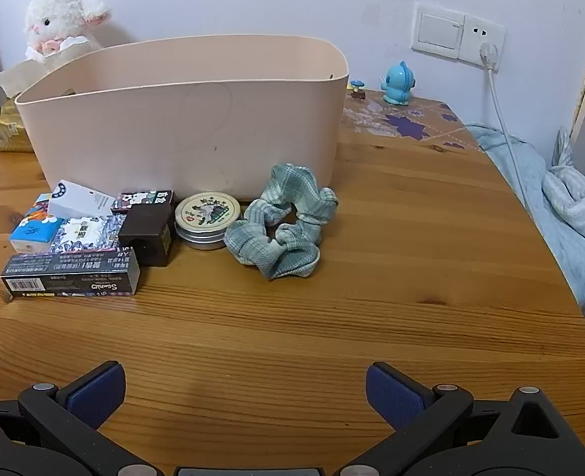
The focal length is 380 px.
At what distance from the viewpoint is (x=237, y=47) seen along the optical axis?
0.409 m

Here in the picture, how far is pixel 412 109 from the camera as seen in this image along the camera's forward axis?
56.1cm

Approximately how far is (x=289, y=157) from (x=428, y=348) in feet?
0.578

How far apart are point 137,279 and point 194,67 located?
0.293 metres

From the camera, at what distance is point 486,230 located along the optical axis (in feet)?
1.082

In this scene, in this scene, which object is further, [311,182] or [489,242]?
[489,242]

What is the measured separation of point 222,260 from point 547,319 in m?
0.266

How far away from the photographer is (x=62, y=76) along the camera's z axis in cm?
33.3

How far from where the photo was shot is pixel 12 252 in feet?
0.894

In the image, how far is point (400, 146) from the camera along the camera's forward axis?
446 millimetres

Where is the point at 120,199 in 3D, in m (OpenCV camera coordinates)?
(-0.144, -0.035, 0.295)

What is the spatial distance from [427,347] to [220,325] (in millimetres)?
136

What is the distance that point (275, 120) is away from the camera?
27.2cm

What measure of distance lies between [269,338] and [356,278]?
82 mm

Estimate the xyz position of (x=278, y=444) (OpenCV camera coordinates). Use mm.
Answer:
(-6, 107, 175)

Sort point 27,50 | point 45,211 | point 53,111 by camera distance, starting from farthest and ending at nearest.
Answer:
point 27,50 → point 45,211 → point 53,111

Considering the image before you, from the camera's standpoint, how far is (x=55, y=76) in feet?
1.056

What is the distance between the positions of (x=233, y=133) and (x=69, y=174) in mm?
154

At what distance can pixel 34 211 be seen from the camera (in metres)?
0.282

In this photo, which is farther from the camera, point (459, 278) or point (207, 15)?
point (207, 15)

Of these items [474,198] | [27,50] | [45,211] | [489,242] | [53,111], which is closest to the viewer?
[53,111]

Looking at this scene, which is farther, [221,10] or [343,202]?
[221,10]

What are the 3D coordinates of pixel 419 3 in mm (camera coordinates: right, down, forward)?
(217, -388, 507)
